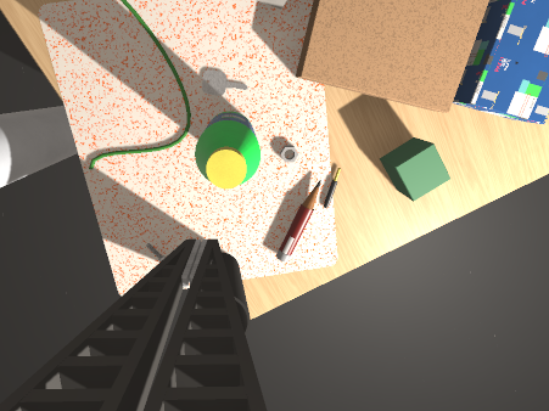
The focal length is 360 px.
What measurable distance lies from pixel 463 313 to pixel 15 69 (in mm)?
1876

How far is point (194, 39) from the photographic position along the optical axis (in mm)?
400

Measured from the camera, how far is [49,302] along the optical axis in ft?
4.449

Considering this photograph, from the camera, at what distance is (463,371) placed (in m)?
1.666

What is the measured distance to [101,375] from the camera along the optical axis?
82 millimetres

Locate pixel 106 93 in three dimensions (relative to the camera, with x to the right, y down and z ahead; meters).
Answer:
(-0.194, -0.130, 0.409)

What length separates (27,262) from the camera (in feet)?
4.253

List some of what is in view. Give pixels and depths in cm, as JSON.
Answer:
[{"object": "nut", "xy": [289, 159], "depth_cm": 44.6}, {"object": "bolt", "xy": [155, 252], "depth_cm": 47.2}, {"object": "key", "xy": [218, 83], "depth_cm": 41.5}, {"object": "marker", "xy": [297, 226], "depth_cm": 46.8}, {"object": "bottle", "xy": [228, 159], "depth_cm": 26.6}, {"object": "plug", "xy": [331, 190], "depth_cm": 46.8}]

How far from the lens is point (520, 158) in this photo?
48.8 cm

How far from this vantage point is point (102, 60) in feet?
1.304

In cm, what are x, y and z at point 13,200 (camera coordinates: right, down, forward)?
(-89.1, -2.0, 121.9)

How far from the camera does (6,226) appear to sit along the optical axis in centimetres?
124.7

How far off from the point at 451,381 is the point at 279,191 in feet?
5.411
